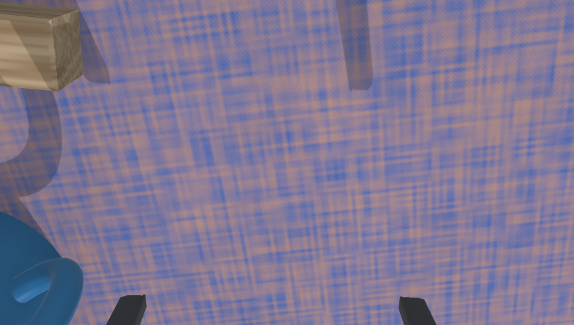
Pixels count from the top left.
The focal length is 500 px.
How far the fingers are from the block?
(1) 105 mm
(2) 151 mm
(1) 105 mm
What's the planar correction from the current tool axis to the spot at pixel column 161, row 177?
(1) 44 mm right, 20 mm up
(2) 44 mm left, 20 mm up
(2) 44 mm left, 20 mm up
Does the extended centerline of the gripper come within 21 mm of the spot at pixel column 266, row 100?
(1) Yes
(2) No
(2) No
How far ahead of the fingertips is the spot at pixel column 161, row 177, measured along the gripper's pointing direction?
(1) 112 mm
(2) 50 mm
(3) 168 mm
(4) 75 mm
(2) 50 mm
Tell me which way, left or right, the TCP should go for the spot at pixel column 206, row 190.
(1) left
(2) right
(1) left
